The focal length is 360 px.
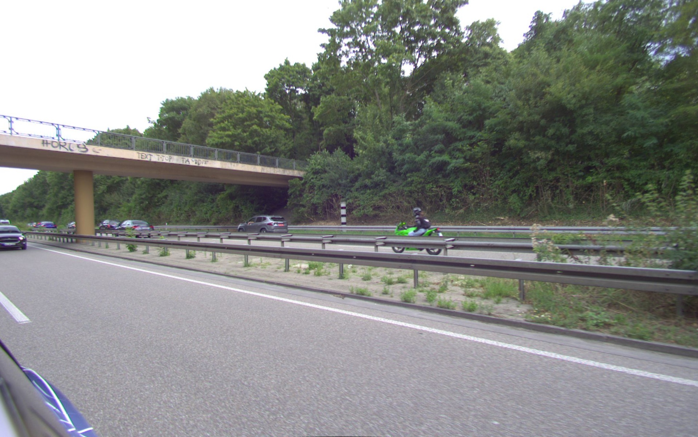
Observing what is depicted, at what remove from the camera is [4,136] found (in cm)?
1910

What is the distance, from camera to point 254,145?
1599 inches

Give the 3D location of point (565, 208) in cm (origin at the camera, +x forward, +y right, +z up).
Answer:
(2108, 1290, 53)

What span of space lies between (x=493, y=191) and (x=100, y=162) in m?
26.1

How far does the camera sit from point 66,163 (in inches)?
907

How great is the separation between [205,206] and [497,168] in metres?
37.2

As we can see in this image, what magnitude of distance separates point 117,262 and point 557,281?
13.4 m

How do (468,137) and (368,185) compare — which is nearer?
(468,137)

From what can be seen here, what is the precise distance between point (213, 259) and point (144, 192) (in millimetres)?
53609

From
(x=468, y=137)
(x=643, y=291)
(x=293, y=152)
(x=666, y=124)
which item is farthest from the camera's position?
(x=293, y=152)

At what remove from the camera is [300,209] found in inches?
1339

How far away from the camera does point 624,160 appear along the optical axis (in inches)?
743

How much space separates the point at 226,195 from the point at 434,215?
91.0ft

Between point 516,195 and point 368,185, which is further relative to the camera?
point 368,185

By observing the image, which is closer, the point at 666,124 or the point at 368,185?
the point at 666,124

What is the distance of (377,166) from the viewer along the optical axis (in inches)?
1163

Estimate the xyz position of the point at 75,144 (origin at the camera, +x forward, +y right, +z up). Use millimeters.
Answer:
(21728, -16086, 4228)

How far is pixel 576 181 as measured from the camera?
65.5 ft

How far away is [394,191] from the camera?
2850 cm

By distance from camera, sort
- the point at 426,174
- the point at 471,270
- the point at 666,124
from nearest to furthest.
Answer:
the point at 471,270 → the point at 666,124 → the point at 426,174

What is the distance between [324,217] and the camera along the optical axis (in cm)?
3368

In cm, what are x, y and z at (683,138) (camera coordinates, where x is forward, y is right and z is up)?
(2088, 1958, 442)

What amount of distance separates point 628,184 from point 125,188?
7935 cm
